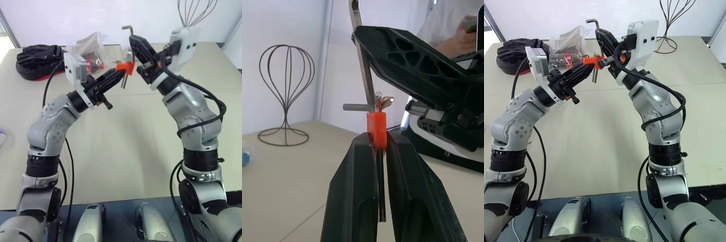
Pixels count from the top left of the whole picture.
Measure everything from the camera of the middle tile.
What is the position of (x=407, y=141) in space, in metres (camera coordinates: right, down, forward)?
(0.018, 0.008, 0.082)

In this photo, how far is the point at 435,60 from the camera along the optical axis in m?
0.102

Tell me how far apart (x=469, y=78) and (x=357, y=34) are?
6.4 centimetres

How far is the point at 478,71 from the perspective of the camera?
11.0 centimetres

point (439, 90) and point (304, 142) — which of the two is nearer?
point (439, 90)

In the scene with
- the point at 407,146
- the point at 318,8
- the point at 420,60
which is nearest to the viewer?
the point at 407,146

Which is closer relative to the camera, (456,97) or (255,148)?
(456,97)

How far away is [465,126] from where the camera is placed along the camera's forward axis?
11.5 cm

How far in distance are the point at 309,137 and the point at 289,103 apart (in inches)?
5.29

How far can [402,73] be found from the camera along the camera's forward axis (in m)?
0.098

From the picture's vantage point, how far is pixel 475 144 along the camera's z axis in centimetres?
12.2

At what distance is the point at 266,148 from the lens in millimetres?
532

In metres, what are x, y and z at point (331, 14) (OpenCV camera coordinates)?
(-0.142, -0.487, 0.907)

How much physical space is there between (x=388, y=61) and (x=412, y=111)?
0.219 ft

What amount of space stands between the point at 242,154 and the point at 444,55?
457mm

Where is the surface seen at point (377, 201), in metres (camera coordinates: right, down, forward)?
(0.004, 0.025, 0.060)

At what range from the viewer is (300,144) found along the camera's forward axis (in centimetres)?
59.8

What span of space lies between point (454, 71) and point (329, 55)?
92.1cm

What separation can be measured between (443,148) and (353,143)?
0.666 m

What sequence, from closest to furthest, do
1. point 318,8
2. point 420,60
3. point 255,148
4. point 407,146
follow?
point 407,146 < point 420,60 < point 255,148 < point 318,8

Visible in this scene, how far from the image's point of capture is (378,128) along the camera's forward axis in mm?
91

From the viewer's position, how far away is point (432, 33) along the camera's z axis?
30.74 inches

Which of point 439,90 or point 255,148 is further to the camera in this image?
point 255,148
